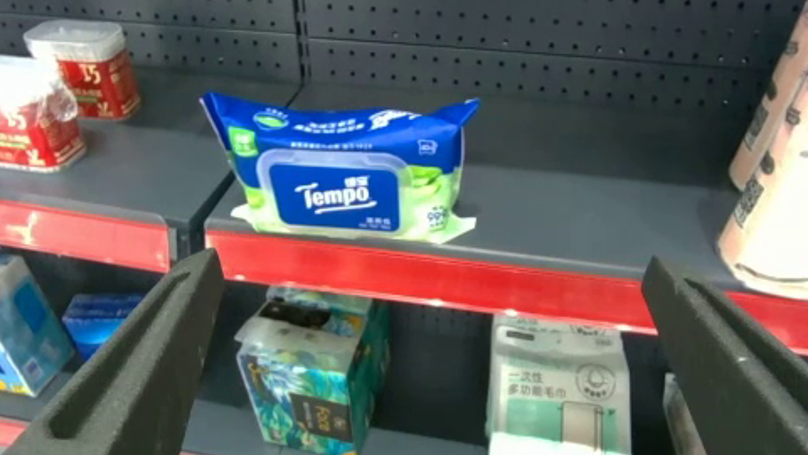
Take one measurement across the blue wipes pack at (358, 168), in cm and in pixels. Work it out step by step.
Actual span ≈ 16.4 cm
Edge pixels: (233, 165), (460, 171)
Span in the image = √((460 − 233)² + (171 − 165)²) = 227 px
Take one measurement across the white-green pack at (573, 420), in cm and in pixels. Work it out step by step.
Actual span ≈ 17.3 cm
Edge pixels: (487, 415), (628, 424)
Span in the image = √((628 − 487)² + (424 − 415)²) = 141 px
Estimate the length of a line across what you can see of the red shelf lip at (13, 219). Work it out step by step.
Actual span ≈ 3.8 cm
Edge pixels: (9, 244), (16, 202)
Span in the image = √((16 − 9)² + (244 − 202)²) = 43 px
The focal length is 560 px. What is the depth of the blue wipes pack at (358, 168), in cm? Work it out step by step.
Distance = focal length × actual span / span in the image = 560 × 16.4 / 227 = 40.5 cm
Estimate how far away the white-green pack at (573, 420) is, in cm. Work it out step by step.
Distance = focal length × actual span / span in the image = 560 × 17.3 / 141 = 68.7 cm
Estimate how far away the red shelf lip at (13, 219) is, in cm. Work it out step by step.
Distance = focal length × actual span / span in the image = 560 × 3.8 / 43 = 49.5 cm
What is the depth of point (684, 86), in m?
0.580
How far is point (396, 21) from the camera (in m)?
0.592
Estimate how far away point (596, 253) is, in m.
0.426
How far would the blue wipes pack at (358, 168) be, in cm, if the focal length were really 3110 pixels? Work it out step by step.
Distance = focal length × actual span / span in the image = 3110 × 16.4 / 227 = 224.7 cm
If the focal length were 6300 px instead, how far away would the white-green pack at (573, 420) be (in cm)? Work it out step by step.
Distance = focal length × actual span / span in the image = 6300 × 17.3 / 141 = 773.0 cm
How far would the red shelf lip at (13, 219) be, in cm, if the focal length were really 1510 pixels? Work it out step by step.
Distance = focal length × actual span / span in the image = 1510 × 3.8 / 43 = 133.4 cm
